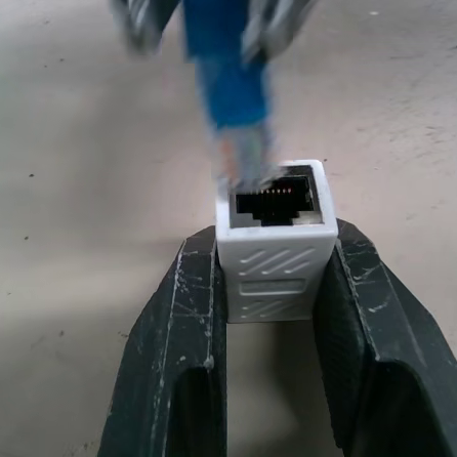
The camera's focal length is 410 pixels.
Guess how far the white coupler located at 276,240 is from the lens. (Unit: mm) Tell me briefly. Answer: Looking through the camera, the white coupler located at 276,240 is about 70mm away.
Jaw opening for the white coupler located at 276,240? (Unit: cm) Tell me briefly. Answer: Width-wise, the white coupler located at 276,240 comes in at 2.1cm.
